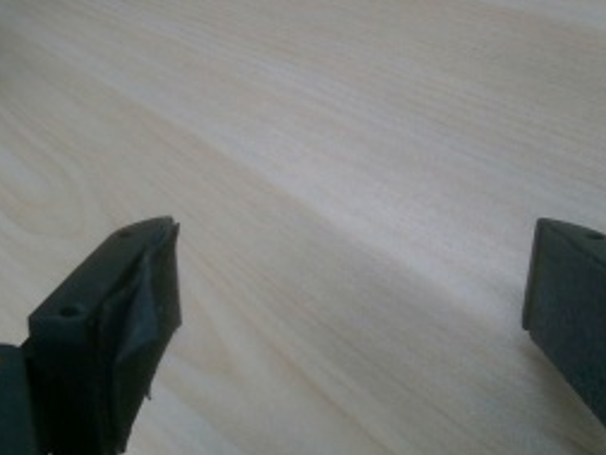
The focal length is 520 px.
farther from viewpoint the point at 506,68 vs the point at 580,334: The point at 506,68.
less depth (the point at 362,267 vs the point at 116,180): The point at 362,267.
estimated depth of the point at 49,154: 20.1 cm.
